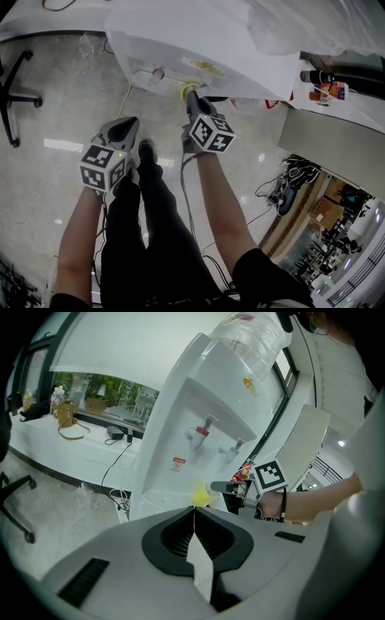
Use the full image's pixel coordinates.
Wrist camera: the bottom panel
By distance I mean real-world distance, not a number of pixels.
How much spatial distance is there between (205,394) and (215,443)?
0.426ft

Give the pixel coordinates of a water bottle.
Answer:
[252, 337]

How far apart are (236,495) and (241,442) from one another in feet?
0.438

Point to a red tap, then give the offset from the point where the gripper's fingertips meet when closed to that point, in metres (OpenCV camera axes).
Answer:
(202, 430), offset (0.008, -0.116, 0.049)

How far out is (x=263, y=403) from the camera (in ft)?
0.566

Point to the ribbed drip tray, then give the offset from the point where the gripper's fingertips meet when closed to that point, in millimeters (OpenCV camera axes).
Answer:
(159, 497), offset (-110, 45, 151)

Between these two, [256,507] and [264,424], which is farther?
[264,424]

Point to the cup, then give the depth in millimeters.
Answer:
(202, 495), 291 millimeters

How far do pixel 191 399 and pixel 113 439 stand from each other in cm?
56.7

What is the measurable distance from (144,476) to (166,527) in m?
0.167

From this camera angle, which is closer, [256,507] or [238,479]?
[256,507]

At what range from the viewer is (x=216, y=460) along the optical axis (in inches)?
11.05

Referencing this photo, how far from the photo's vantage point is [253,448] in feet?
0.866

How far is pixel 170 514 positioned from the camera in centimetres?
8.7

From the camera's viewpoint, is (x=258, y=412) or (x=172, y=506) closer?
(x=258, y=412)

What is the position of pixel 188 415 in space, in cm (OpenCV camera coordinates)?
(-0.9, -10.5, 17.8)

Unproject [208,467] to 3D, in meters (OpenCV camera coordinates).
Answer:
(0.049, 0.008, 0.286)

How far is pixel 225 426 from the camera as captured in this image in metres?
0.209

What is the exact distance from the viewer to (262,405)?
0.175 m

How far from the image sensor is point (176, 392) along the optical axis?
12.4cm

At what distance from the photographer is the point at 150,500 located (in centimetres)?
24.2
